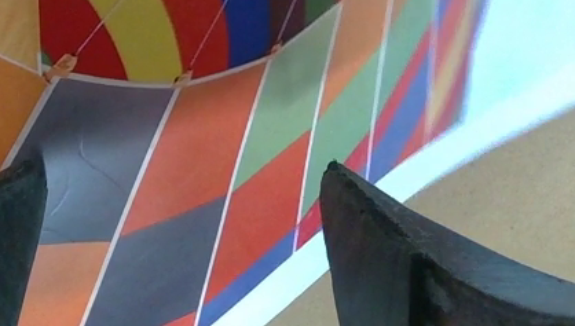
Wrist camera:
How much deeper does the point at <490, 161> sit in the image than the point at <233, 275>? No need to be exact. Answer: around 3 cm
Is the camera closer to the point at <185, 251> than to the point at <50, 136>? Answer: no
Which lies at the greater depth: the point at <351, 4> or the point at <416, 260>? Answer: the point at <351, 4>
